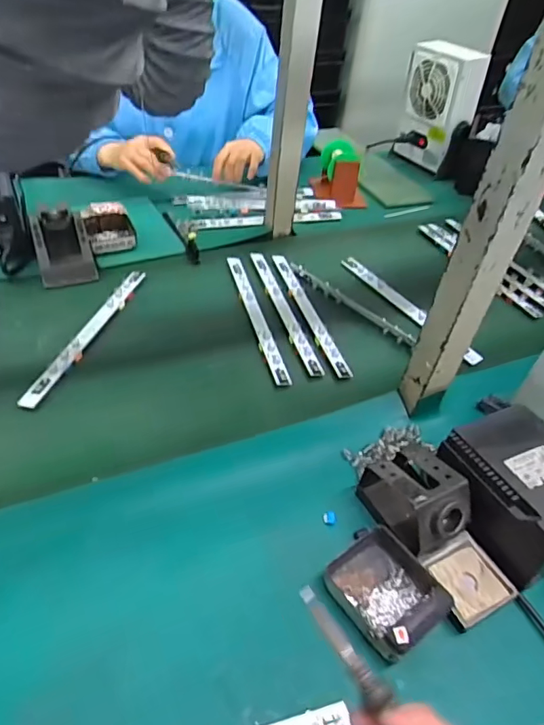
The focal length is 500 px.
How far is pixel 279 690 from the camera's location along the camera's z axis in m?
0.414

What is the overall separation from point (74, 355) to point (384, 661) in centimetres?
48.8

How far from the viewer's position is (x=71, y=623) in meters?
0.445

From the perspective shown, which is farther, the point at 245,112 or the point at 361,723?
the point at 245,112

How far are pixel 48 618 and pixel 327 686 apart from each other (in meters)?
0.249

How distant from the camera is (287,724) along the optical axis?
37.8 cm

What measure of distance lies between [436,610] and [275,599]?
0.464 feet

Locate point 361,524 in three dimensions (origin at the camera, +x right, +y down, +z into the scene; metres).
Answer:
(0.092, 0.167, 0.520)

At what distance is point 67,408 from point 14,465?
8.8cm

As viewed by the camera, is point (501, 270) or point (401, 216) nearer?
point (501, 270)

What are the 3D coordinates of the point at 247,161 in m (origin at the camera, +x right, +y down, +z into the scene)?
(-0.044, -0.367, 0.917)

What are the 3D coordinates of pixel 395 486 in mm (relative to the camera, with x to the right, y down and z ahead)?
(118, 118, 481)

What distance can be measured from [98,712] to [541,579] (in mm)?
413

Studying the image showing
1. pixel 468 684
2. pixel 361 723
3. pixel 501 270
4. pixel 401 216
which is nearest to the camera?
pixel 361 723

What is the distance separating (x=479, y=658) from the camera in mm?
433

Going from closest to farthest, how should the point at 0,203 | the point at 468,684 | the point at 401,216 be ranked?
the point at 468,684 → the point at 0,203 → the point at 401,216

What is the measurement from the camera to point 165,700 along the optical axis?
42.4 centimetres

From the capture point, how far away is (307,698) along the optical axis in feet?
1.334

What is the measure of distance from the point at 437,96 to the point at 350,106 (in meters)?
1.023

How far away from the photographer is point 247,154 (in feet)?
3.019

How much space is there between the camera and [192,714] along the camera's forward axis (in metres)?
0.418

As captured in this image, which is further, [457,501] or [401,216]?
[401,216]

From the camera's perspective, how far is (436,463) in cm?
49.9
